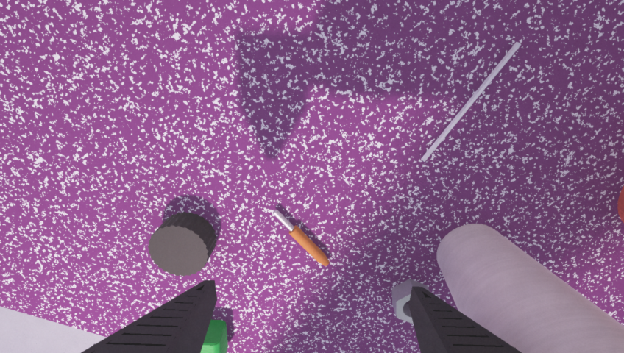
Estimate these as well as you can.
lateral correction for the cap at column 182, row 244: Left
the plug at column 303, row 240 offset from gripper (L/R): Left: 0.7 centimeters
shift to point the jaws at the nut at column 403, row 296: Right: 6.2 centimeters, down: 5.2 centimeters
